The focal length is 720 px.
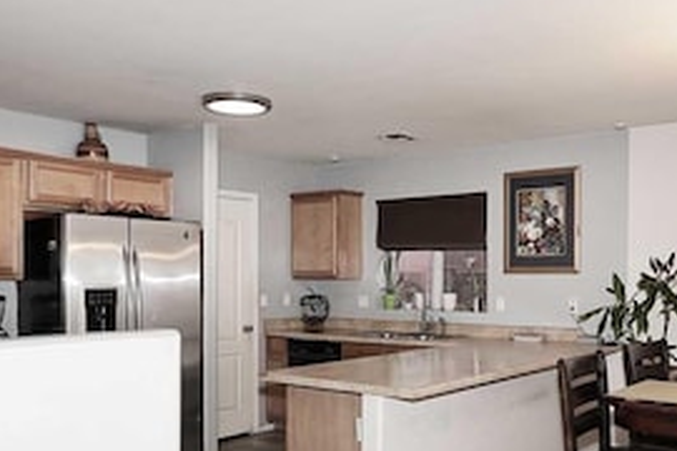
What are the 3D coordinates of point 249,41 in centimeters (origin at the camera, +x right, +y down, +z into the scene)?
(-38, -84, 350)

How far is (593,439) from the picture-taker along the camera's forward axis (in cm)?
496

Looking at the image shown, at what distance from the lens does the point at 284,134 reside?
5692 millimetres

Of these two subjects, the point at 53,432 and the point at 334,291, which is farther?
the point at 334,291

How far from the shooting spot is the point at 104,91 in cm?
456

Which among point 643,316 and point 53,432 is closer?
point 53,432

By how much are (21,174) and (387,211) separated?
304 centimetres

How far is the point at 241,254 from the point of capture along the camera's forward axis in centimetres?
655

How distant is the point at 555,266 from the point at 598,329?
27.4 inches

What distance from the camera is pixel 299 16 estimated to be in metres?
3.14

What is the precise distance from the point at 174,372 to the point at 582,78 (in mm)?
2683

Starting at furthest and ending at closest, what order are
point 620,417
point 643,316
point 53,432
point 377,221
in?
point 377,221 > point 643,316 > point 620,417 > point 53,432

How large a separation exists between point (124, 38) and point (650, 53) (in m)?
2.48

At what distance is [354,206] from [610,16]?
4.10m

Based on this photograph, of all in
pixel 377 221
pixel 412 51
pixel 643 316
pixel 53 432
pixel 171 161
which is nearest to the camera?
pixel 53 432

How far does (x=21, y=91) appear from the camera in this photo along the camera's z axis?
465 cm

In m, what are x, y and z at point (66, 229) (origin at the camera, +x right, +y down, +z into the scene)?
(-1.62, 0.04, 4.69)

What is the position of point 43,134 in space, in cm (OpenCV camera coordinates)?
(-199, -61, 540)

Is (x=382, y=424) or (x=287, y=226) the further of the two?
(x=287, y=226)

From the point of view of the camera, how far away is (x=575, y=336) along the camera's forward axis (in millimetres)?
5286

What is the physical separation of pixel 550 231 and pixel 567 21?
2.80 meters

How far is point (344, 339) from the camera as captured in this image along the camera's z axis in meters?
6.09

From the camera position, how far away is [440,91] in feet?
14.0
